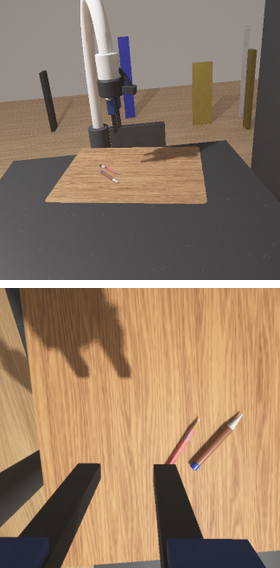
The range from the camera to the pen near x=214, y=444 is 23.6 centimeters.
Of the spot at pixel x=245, y=314 and the spot at pixel x=196, y=500, the camera is farther from the spot at pixel x=196, y=500.
The pencil near x=183, y=443 sits 23.8 centimeters from the camera.
The actual distance between the spot at pixel x=268, y=291 and the spot at pixel x=245, y=314 is close to 3.6 centimeters.
The distance from the camera to the spot at pixel x=268, y=291 is 20.9 centimeters.
